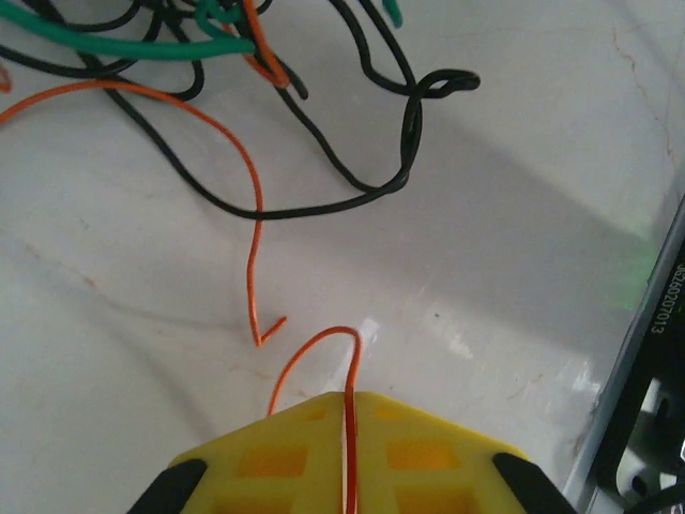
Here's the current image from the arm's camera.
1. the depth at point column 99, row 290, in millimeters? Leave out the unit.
116
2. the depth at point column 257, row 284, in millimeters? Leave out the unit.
133
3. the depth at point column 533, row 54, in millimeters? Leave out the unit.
194
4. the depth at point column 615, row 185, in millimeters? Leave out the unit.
210
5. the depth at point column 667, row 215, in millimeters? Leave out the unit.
225
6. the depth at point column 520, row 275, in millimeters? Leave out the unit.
178
